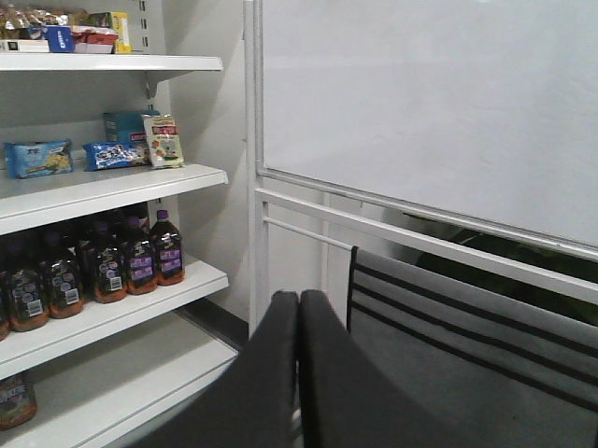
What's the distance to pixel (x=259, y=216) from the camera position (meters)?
0.946 meters.
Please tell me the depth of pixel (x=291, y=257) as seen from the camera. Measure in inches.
55.1 inches.
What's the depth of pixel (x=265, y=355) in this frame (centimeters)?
8.5 centimeters.
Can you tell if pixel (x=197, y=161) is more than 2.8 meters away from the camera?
Nope.
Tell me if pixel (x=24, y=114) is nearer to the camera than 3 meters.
Yep.
